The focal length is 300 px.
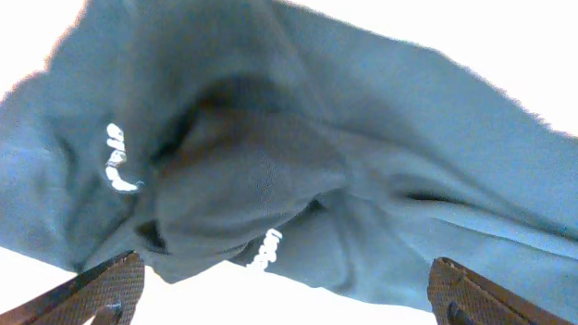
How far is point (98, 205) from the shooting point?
21.7 cm

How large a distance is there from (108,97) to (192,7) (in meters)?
0.080

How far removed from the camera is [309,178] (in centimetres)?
18.7

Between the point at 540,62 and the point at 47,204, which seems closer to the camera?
the point at 540,62

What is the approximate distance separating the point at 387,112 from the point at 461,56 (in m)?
0.055

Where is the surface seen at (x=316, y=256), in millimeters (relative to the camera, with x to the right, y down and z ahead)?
(21, 71, 227)

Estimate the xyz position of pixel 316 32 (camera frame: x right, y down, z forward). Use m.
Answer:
(0.017, -0.079, 0.183)

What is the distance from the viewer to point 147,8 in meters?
0.176

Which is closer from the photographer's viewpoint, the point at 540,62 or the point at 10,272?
the point at 540,62

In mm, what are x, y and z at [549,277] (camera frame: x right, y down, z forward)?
(199, 88, 228)

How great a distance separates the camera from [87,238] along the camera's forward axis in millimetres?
225

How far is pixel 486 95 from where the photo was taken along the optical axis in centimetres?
19.2

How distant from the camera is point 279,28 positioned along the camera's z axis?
0.182 metres

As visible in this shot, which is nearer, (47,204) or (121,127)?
(121,127)

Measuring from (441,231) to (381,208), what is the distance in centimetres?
4.9

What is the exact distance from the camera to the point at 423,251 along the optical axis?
0.224m

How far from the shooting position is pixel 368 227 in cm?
21.9

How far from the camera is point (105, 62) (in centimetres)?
18.8

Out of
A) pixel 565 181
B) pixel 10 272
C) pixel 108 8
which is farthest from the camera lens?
pixel 10 272

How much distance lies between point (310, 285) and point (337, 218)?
0.060 metres

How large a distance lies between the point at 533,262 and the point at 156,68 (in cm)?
30.1

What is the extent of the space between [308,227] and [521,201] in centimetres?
15.2

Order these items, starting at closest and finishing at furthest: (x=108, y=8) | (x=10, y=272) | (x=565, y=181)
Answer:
(x=108, y=8), (x=565, y=181), (x=10, y=272)
